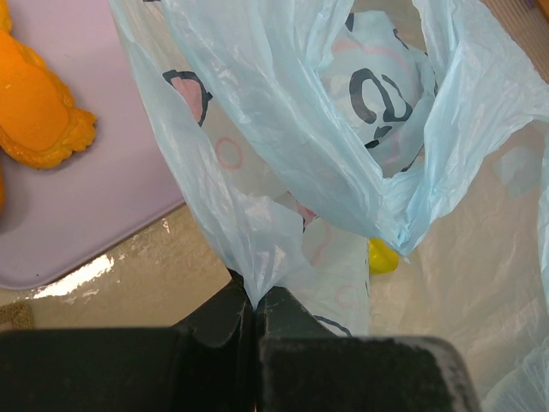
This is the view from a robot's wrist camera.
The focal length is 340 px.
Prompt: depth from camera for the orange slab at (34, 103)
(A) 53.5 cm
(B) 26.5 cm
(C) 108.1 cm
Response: B

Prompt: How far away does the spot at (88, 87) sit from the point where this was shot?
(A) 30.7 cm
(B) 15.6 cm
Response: A

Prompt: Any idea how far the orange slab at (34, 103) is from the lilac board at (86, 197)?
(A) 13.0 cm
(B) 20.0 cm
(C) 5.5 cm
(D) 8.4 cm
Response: D

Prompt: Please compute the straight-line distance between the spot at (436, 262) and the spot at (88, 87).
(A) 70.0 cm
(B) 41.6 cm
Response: B

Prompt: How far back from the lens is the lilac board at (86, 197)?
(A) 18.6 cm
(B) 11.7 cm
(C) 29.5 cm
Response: C

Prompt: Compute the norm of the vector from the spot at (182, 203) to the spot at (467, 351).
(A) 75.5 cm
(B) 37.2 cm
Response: B

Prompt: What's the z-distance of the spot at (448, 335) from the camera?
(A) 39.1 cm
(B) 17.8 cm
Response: A

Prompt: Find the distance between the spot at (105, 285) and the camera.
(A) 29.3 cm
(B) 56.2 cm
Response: A

